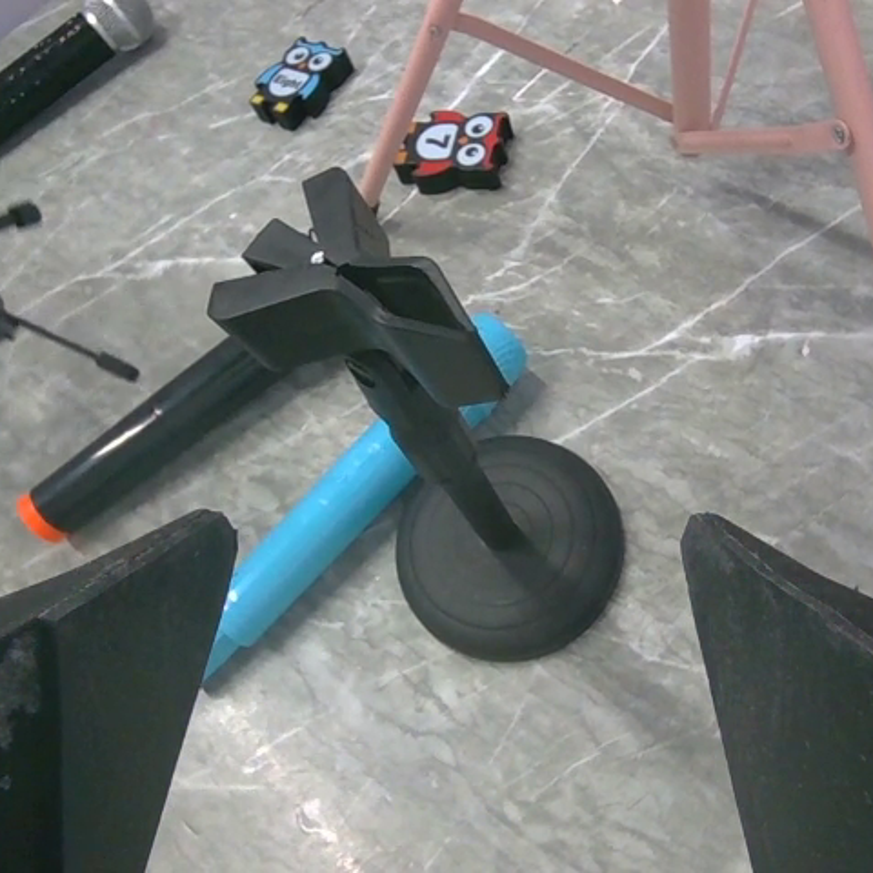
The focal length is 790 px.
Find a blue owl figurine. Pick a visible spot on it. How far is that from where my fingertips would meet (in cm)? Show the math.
Where the fingertips would meet: pixel (451, 532), depth ≈ 14.9 cm
Blue owl figurine: pixel (304, 77), depth ≈ 56.1 cm
Ahead = object depth − fingertip depth = 56.1 − 14.9 = 41.2 cm
Right of the fingertips ≈ -12.1 cm
Down from the fingertips ≈ -27.2 cm
Straight-line distance = √(ahead² + right² + down²) = √(41.2² + (-12.1)² + (-27.2)²) = 50.8 cm
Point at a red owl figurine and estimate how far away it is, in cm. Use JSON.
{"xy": [453, 153], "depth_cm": 48.8}
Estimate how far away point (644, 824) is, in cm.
31.7
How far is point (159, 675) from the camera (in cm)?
11.9
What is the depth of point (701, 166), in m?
0.460
